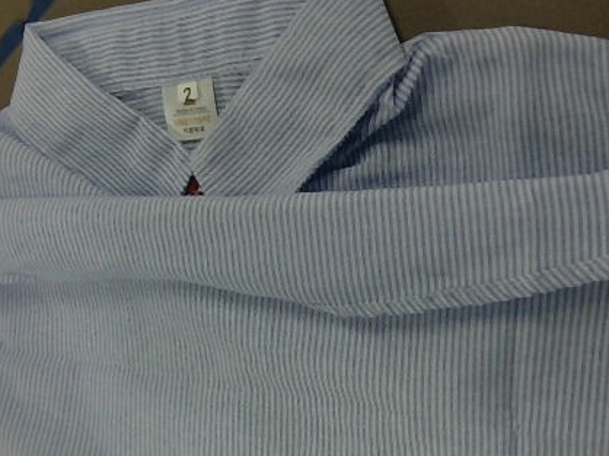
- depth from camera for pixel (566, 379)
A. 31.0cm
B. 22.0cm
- B
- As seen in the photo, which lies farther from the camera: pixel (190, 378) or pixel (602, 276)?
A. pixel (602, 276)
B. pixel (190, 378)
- B
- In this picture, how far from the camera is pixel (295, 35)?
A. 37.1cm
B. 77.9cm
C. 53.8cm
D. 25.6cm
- D
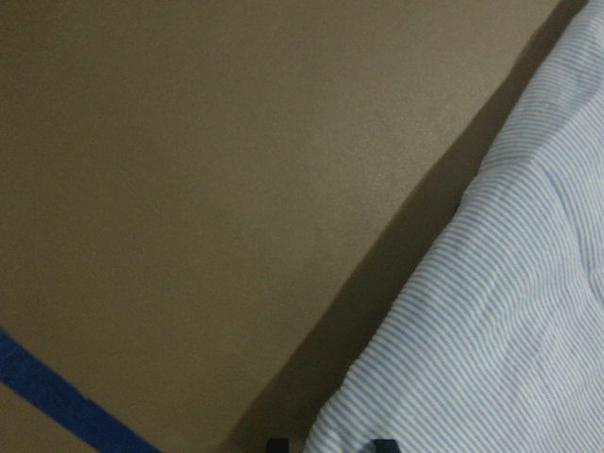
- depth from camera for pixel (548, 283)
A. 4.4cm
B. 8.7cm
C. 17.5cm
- C
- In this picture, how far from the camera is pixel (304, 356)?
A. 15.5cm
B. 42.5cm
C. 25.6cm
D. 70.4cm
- A
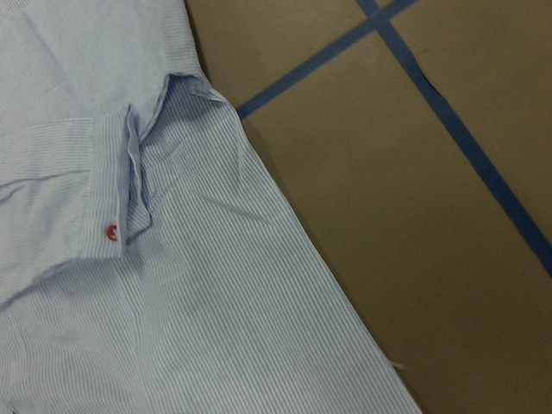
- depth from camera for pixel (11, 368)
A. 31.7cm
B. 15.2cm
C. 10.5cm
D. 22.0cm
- A
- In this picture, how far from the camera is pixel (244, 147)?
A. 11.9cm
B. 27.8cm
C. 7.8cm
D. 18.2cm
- B
